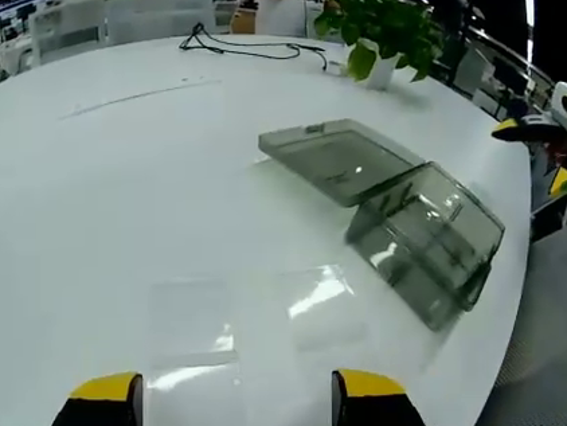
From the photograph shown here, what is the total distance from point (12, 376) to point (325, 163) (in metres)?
0.30

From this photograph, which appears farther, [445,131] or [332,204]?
[445,131]

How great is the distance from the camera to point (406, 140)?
0.45 m

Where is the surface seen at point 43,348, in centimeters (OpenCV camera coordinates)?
(-14.1, 7.8, 10.8)

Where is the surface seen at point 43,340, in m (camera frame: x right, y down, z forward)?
(-0.143, 0.074, 0.112)

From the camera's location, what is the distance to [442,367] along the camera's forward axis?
16.2 cm

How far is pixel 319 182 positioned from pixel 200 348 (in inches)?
6.03

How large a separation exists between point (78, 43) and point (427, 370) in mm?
1843

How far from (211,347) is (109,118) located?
33.0cm

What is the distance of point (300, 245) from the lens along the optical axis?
0.710ft

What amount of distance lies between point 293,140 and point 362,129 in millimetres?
117

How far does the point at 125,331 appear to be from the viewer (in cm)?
13.6

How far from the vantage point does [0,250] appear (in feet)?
0.47

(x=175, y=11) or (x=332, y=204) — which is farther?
(x=175, y=11)

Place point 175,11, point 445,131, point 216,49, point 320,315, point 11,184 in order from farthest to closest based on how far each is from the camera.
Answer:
point 175,11 > point 216,49 > point 445,131 > point 11,184 > point 320,315

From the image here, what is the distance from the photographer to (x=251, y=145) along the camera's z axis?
312 millimetres

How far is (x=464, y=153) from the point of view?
0.51m

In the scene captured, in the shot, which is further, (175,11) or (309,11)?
(309,11)

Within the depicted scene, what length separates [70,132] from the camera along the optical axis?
0.921 feet

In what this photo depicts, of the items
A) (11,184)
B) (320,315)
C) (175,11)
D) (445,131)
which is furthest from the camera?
(175,11)

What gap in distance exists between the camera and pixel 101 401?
0.06 meters

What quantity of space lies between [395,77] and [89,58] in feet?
3.51

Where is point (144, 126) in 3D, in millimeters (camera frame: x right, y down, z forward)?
(-165, -111, 308)
